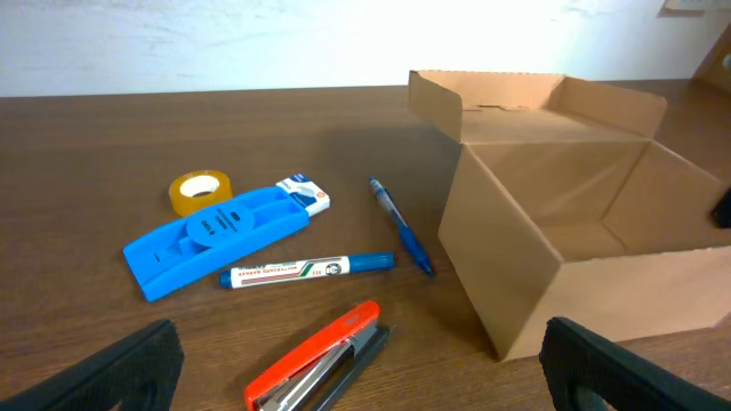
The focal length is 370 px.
Suppose a robot must pull the blue plastic moulding, not push it, so it ends up further off-centre in the image. Which side of the blue plastic moulding should the gripper hold, right or left?
Answer: left
Were the blue plastic moulding swapped with the blue cap at pixel column 371, row 262, would the blue plastic moulding move toward the right side of the frame?
Answer: yes
